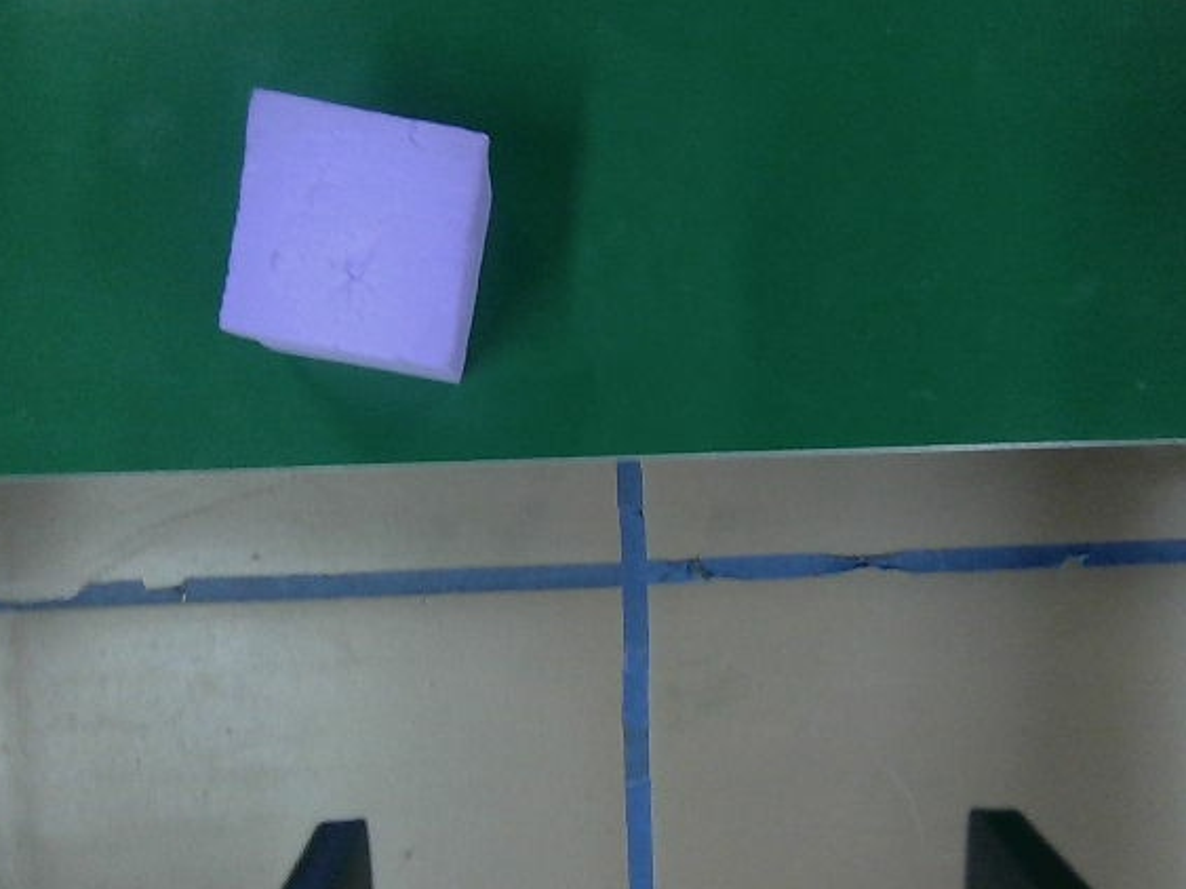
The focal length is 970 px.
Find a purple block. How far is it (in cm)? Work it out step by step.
Position in the image: (365, 205)
Edge pixels: (335, 360), (377, 115)
Apparent size = √((377 - 335)² + (360 - 115)²) = 249 px
Physical size ≈ 6.4 cm
Depth = focal length × physical size / apparent size = 970 × 6.4 / 249 = 24.9 cm
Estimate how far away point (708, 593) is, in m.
0.394
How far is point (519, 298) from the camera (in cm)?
30.6
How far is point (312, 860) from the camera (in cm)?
13.1
